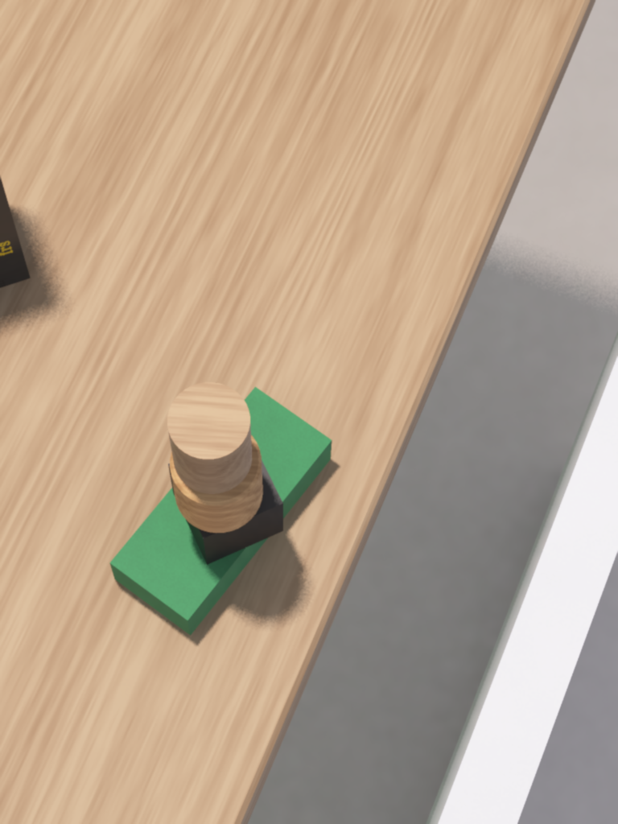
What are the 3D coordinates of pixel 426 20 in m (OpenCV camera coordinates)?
(0.050, -0.165, 0.777)

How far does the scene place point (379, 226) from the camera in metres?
0.740

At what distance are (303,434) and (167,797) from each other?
14.0 cm

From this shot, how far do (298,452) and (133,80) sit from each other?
0.187m

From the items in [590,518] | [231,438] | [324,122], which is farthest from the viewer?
[324,122]

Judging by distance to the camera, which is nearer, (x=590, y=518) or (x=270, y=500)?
(x=590, y=518)

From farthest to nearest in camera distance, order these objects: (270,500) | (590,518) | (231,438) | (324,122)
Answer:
(324,122) → (270,500) → (231,438) → (590,518)

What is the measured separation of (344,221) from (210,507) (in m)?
0.175

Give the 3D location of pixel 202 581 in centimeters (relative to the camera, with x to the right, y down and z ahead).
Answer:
(-3.8, 6.1, 66.2)

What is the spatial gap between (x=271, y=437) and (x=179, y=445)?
106 millimetres

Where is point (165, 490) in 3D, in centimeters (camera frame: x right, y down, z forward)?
(-5.4, 3.0, 69.7)

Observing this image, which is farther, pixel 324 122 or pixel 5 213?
pixel 324 122

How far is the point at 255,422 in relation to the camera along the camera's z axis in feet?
2.249

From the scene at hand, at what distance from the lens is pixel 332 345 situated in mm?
720

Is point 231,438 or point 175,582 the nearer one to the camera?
point 231,438

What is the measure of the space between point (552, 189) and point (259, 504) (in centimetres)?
101.3

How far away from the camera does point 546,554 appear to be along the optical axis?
53.4 centimetres

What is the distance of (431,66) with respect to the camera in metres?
0.768

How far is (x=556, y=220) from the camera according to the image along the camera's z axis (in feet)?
5.209

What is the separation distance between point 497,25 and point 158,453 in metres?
0.237

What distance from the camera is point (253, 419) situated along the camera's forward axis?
68.6cm

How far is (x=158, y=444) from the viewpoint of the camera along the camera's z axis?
0.703 m

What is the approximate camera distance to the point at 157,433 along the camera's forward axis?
2.314ft
